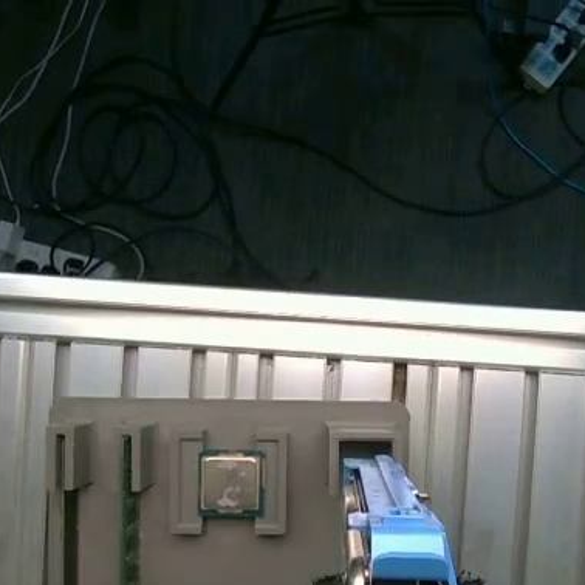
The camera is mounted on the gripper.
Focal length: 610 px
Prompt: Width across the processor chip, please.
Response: Best guess: 3.4 cm.

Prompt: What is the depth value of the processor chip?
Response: The processor chip sits about 34.1 cm away.

